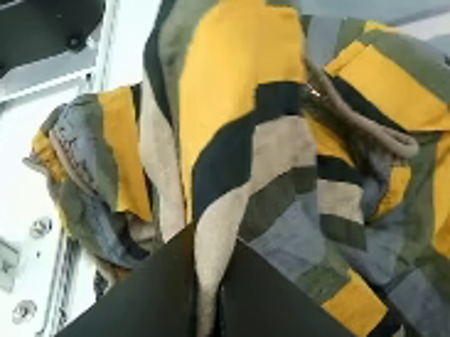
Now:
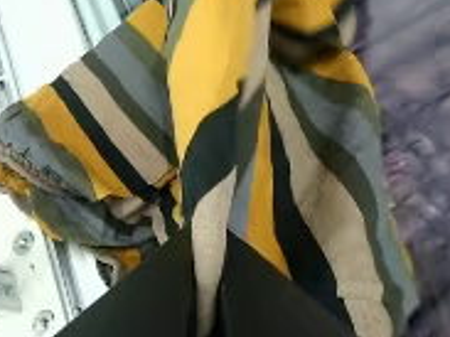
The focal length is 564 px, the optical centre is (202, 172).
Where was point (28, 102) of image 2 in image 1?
[101, 97]
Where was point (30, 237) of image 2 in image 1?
[48, 225]
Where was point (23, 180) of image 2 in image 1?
[63, 168]
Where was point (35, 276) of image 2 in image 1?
[36, 265]
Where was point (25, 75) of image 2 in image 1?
[113, 74]
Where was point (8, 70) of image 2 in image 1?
[100, 65]
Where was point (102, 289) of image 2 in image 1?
[91, 300]
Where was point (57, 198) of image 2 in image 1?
[86, 196]
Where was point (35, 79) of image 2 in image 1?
[120, 81]
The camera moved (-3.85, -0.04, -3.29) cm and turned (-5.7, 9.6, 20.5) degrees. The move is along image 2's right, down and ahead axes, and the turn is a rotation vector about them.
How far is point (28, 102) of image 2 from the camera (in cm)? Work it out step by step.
Same point in image 1: (101, 97)
Lens distortion: small
With the camera's turn undone = (101, 97) rotated by (5.7, -9.6, -20.5) degrees = (-33, 95)
Disparity in x = -33 − 28 = -61 px
Pixels from centre = -33 − 202 = -235 px
Depth = (focal length × move right − pixels from centre × move ahead) / disparity = (564 × (-3.85) − (-235) × (-3.29)) / (-61) = (-2171.4 − 773.15) / (-61) = -2944.55 / (-61) = 48.3 cm
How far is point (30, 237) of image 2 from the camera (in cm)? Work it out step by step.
Same point in image 1: (48, 225)
Lens distortion: small
With the camera's turn undone = (48, 225) rotated by (5.7, -9.6, -20.5) degrees = (-35, 242)
Disparity in x = -35 − 30 = -65 px
Pixels from centre = -35 − 202 = -237 px
Depth = (focal length × move right − pixels from centre × move ahead) / disparity = (564 × (-3.85) − (-237) × (-3.29)) / (-65) = (-2171.4 − 779.73) / (-65) = -2951.13 / (-65) = 45.4 cm
